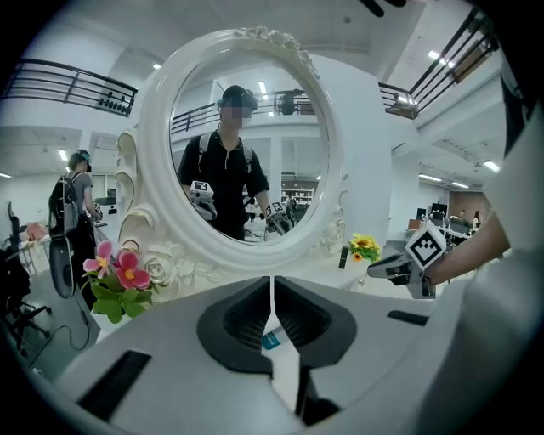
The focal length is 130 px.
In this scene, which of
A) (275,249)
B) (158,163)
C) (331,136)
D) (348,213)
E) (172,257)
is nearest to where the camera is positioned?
(158,163)

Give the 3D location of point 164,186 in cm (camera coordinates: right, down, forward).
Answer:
(-16.6, -4.6, 16.2)

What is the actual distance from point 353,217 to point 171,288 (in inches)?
25.00

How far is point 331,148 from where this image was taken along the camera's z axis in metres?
0.388

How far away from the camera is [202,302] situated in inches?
2.54

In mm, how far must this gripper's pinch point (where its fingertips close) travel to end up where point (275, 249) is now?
201

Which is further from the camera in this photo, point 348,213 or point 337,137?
point 348,213

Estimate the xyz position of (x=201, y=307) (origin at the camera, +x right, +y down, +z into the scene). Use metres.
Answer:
(-0.040, 0.052, 0.058)

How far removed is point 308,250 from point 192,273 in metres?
0.306

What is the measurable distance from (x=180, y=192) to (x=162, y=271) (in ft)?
0.446

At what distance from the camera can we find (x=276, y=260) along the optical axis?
0.304m

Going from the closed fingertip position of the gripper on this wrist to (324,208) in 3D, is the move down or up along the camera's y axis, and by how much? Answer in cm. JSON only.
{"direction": "up", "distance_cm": 7.8}

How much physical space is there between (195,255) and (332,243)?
16.36 inches

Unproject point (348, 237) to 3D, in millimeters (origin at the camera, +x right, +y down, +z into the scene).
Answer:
(334, 92, 506)

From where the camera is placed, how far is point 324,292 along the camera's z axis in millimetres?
75

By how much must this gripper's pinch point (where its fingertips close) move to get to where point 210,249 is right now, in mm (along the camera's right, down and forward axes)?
(-119, 6, 105)

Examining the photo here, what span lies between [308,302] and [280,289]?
0.031 metres

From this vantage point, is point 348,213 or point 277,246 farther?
point 348,213

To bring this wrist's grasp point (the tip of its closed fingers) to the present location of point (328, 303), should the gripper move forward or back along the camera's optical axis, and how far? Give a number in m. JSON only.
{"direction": "back", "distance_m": 0.048}

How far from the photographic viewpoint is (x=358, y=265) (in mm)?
388

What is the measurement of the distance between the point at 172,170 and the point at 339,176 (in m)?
0.457

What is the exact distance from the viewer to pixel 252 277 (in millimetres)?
282

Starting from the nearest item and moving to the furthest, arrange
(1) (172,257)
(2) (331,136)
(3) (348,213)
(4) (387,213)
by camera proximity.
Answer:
(1) (172,257)
(2) (331,136)
(3) (348,213)
(4) (387,213)

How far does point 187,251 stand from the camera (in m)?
0.197

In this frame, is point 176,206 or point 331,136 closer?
point 176,206

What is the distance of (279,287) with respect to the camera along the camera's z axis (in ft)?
0.310

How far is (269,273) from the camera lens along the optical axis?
305 mm
